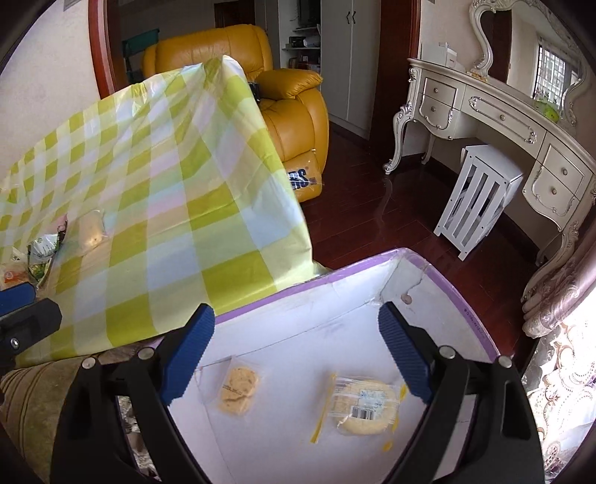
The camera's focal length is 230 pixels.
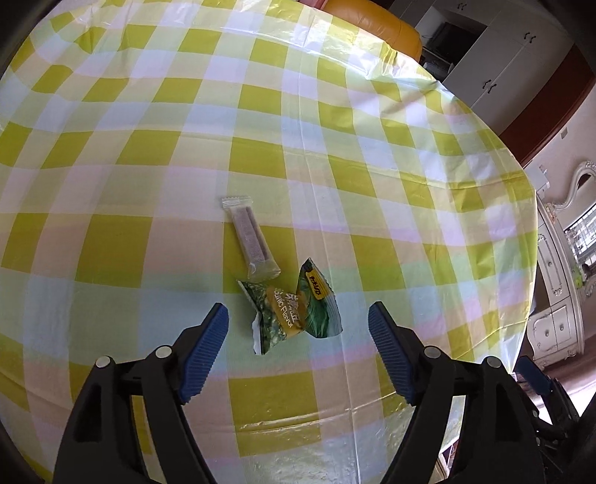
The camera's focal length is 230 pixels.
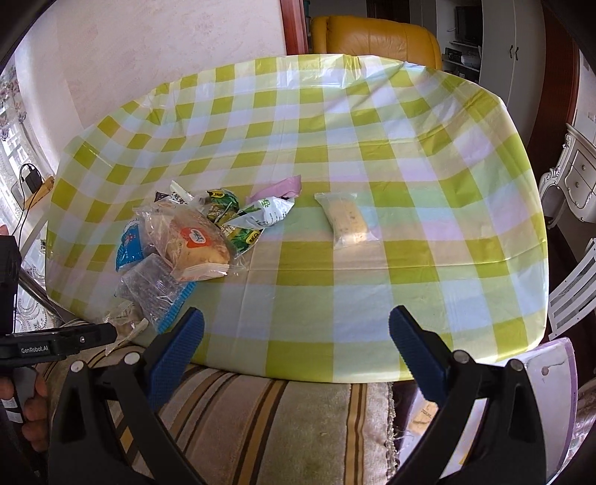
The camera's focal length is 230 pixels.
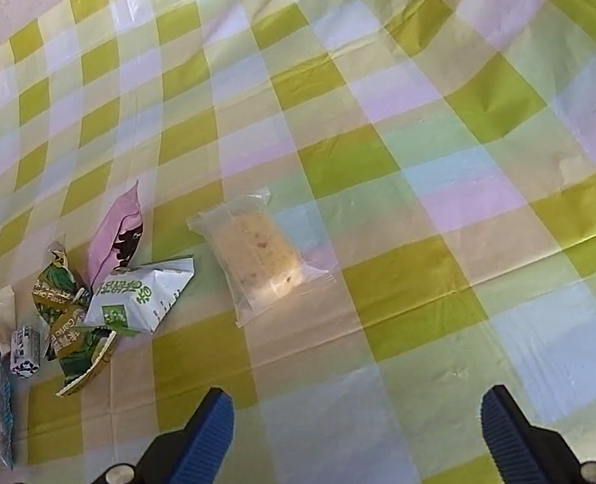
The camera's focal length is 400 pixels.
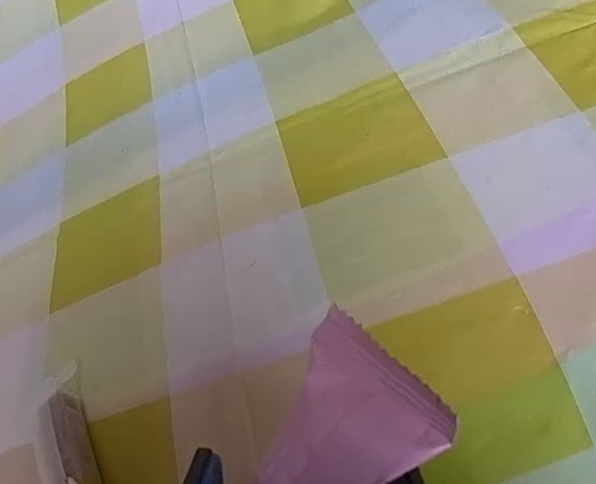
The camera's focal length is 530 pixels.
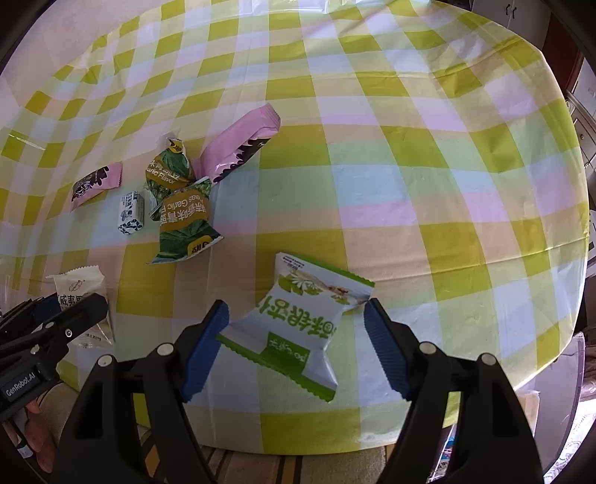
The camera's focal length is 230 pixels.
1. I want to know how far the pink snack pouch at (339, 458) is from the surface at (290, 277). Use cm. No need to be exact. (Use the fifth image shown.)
About 9 centimeters
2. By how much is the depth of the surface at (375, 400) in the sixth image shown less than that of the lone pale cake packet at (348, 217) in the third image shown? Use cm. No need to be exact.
14 centimeters
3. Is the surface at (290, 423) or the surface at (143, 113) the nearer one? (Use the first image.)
The surface at (290, 423)
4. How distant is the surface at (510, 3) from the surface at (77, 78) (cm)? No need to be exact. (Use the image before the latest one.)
About 24 centimeters
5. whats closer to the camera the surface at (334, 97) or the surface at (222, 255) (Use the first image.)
The surface at (222, 255)
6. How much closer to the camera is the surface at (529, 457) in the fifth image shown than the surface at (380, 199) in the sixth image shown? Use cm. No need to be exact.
4 centimeters
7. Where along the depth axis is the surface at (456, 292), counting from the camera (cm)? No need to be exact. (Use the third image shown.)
About 19 centimeters
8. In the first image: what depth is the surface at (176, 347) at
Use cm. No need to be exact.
About 7 centimeters
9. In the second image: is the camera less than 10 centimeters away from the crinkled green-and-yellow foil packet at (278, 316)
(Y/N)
N
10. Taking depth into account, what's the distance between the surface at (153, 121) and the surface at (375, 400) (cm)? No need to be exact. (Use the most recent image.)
About 36 centimeters
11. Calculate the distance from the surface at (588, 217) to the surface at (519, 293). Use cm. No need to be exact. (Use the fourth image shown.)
About 7 centimeters
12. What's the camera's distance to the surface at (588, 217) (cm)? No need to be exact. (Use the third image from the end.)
About 18 centimeters
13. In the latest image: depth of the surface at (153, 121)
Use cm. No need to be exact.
About 22 centimeters
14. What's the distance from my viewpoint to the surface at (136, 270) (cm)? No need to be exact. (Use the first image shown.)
About 19 centimeters
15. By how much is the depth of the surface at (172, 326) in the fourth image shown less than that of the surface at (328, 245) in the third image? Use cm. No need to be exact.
3 centimeters
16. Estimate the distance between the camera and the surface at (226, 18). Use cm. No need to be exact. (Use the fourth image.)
About 42 centimeters
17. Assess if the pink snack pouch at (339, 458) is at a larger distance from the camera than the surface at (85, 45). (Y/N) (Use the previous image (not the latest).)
N
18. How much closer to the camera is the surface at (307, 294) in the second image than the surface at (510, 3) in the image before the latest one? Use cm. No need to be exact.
8 centimeters
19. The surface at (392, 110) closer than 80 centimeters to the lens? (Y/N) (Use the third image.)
Y
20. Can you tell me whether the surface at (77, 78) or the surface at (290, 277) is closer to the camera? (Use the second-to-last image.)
The surface at (290, 277)
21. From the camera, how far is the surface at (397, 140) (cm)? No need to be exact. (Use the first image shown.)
About 121 centimeters
